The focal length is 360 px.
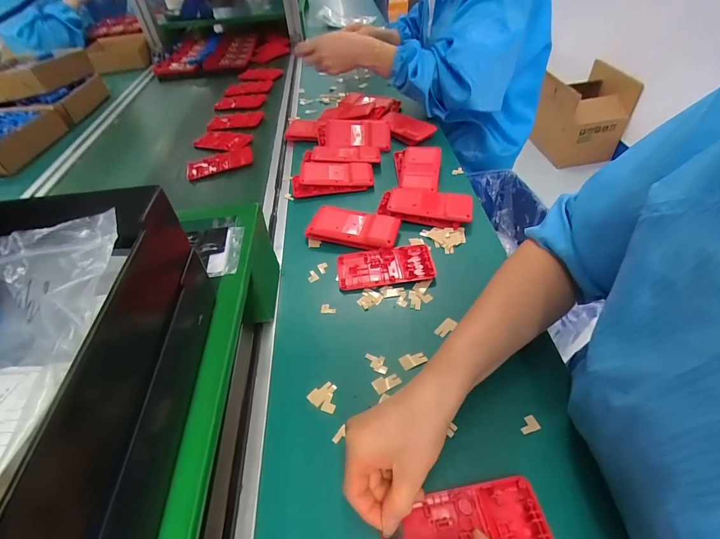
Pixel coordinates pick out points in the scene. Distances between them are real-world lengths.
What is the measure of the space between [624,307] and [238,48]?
1.323 meters

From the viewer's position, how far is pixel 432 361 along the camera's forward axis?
302 mm

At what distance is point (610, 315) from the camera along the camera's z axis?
24.6 cm

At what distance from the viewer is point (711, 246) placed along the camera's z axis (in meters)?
0.196

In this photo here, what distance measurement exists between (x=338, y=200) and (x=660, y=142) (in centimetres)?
41.4

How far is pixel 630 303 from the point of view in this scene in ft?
0.762

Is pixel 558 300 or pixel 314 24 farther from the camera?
pixel 314 24

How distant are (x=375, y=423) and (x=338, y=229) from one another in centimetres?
29.4

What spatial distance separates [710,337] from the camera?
194 mm

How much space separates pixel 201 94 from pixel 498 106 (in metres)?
0.857

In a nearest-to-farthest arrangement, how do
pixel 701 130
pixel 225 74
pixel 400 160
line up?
pixel 701 130
pixel 400 160
pixel 225 74

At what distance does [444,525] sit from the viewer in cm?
27.1

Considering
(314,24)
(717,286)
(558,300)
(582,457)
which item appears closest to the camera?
(717,286)

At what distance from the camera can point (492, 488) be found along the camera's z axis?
0.945 feet

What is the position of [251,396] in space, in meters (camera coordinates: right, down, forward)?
(-0.107, 0.125, 0.354)

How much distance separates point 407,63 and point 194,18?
0.979 meters

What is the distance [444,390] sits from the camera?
275 millimetres

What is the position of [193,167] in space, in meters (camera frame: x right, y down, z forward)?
(-0.315, -0.194, 0.680)

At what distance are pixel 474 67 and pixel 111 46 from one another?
111.6 cm

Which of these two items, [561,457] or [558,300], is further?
[558,300]

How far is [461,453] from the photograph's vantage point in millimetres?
322

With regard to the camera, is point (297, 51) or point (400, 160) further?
point (297, 51)

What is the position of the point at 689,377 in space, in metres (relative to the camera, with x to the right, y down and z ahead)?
(0.182, 0.060, 0.198)
